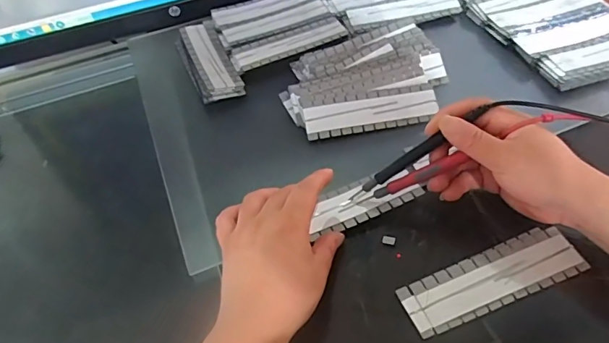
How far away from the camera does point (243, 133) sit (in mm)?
457

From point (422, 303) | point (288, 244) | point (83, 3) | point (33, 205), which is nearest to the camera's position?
point (288, 244)

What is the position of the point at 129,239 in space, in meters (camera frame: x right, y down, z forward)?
(-0.149, 0.058, 0.397)

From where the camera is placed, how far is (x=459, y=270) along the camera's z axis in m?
0.34

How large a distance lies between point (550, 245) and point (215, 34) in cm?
41.6

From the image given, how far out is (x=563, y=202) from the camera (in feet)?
1.03

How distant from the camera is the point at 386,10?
0.55 meters

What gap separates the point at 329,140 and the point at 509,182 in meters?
0.17

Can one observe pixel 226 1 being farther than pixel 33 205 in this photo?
Yes

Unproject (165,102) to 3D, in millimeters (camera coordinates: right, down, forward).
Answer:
(-147, -73, 491)

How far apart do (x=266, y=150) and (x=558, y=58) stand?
0.30 m

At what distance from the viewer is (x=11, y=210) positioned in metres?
0.43

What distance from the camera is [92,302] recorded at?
0.36 meters

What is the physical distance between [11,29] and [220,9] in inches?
9.48

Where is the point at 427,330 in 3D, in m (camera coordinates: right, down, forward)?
(0.085, 0.109, 0.320)

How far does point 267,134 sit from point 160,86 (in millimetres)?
150

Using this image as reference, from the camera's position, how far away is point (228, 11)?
575mm

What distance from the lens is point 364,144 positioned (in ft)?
1.42

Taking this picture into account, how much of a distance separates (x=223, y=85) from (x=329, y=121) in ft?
0.40

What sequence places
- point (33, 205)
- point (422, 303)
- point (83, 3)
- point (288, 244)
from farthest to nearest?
point (83, 3)
point (33, 205)
point (422, 303)
point (288, 244)

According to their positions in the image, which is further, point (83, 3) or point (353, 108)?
point (83, 3)

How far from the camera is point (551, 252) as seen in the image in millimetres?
347
